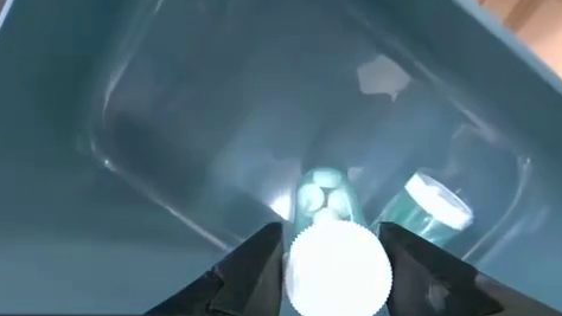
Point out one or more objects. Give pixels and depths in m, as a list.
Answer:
- medicine bottle (337,271): 0.084 m

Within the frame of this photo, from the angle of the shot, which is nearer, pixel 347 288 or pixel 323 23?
pixel 347 288

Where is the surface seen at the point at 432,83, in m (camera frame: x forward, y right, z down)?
(0.156, 0.062, -0.031)

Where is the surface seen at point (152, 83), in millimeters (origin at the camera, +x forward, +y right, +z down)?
(174, -56, -33)

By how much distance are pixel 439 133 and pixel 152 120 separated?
0.127 metres

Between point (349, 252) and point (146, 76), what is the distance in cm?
12.9

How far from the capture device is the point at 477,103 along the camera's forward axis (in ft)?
0.502

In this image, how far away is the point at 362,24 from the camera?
0.155 meters

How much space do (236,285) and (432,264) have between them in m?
0.039

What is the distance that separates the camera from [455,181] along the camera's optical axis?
0.164m

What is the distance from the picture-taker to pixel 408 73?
157 millimetres

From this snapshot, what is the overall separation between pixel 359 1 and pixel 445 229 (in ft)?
0.334

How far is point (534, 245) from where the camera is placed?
0.526ft

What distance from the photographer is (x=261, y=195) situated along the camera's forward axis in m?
0.180

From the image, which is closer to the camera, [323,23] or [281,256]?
[281,256]

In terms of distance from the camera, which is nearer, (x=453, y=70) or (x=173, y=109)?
(x=453, y=70)

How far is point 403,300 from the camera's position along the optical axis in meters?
0.083

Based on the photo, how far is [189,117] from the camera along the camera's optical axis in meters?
0.175
